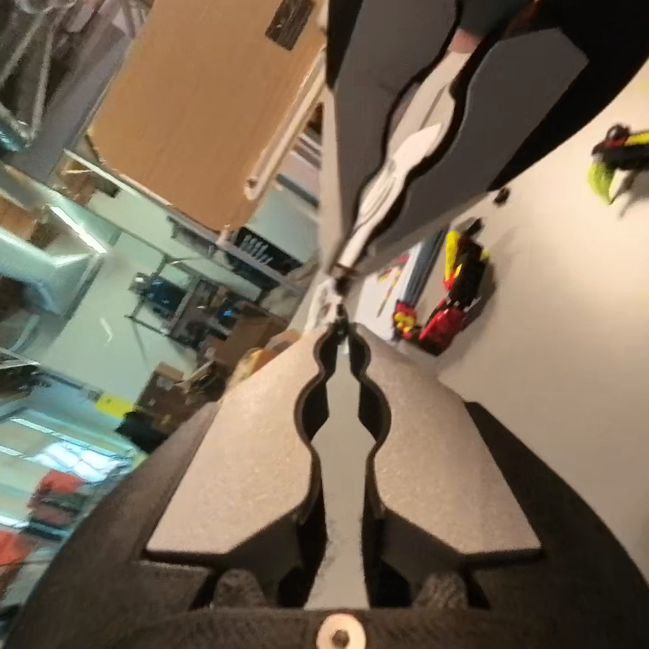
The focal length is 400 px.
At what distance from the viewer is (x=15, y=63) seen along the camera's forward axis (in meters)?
3.04

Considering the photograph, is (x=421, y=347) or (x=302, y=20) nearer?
(x=421, y=347)

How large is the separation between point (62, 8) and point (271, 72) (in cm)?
354.2

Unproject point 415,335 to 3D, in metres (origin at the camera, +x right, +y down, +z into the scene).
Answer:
(0.065, 0.009, 0.272)

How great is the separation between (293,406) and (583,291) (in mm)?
164

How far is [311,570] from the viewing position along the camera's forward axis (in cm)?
25.2

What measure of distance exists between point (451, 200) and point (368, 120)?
37mm

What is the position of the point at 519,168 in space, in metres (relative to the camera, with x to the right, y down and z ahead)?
(0.064, -0.049, 0.131)

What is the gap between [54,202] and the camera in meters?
4.04

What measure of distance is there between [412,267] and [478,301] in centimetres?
9.7

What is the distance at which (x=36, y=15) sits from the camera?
2.88m

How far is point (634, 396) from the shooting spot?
138 mm

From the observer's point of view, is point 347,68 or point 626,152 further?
point 626,152

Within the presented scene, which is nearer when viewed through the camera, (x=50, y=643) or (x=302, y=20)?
(x=50, y=643)

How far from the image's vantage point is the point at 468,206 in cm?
14.1

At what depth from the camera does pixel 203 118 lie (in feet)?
1.89

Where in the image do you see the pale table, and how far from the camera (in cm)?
(644, 407), 13.3 cm

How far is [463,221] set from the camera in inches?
13.37
